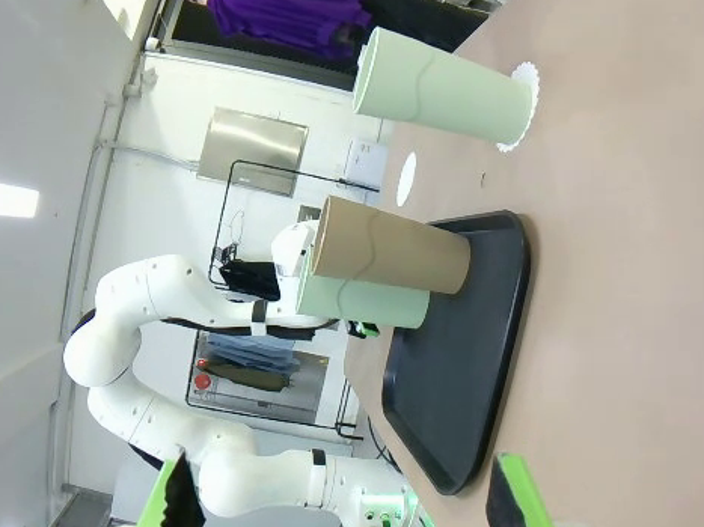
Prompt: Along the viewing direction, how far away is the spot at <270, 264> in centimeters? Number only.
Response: 402

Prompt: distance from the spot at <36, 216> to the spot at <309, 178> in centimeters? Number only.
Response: 213

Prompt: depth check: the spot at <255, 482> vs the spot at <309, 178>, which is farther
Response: spot at <309, 178>

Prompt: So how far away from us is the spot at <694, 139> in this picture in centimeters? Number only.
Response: 26

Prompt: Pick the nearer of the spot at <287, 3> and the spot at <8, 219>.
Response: spot at <287, 3>

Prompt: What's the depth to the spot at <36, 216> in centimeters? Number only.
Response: 303

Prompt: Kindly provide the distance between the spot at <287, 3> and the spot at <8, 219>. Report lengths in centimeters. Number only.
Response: 191

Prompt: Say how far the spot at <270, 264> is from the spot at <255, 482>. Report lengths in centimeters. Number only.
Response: 320

